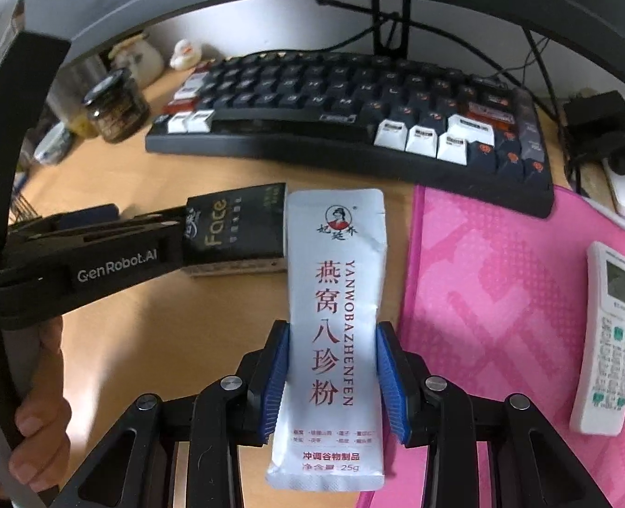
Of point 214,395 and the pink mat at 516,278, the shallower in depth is point 214,395.
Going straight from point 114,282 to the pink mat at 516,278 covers 18.8 centimetres.
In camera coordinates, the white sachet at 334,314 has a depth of 12.0 centimetres.
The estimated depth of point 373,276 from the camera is 12.6 centimetres.
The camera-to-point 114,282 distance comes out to 8.5 centimetres.
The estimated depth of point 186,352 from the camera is 13.8 centimetres.
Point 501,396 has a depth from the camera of 10.4 centimetres.
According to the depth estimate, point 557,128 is 17.9 centimetres from the camera.
